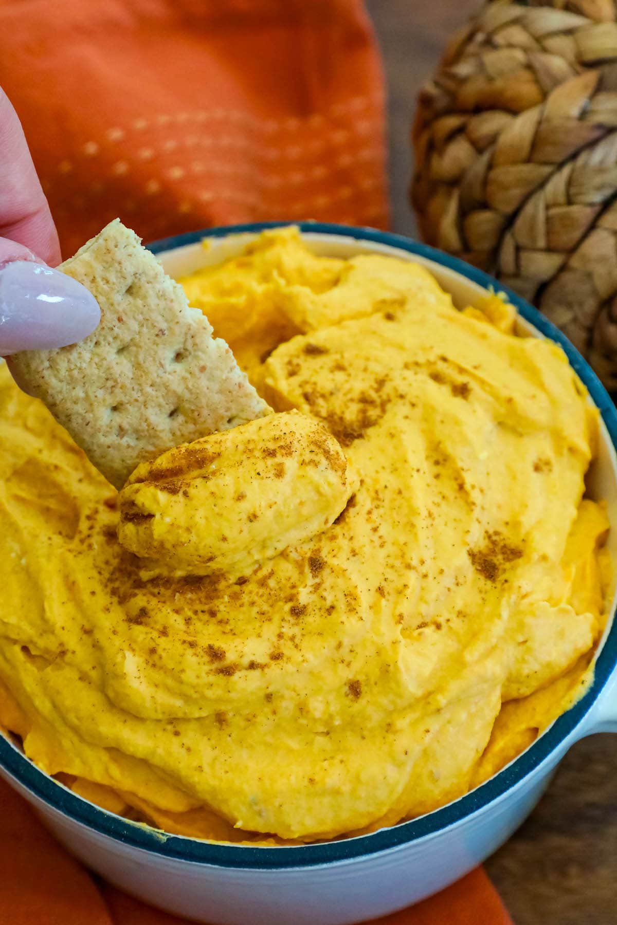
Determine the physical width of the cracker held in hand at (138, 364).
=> The real-world width of the cracker held in hand at (138, 364) is close to 34 millimeters.
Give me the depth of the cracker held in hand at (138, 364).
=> Judging by eye, the cracker held in hand at (138, 364) is 275 millimeters from the camera.
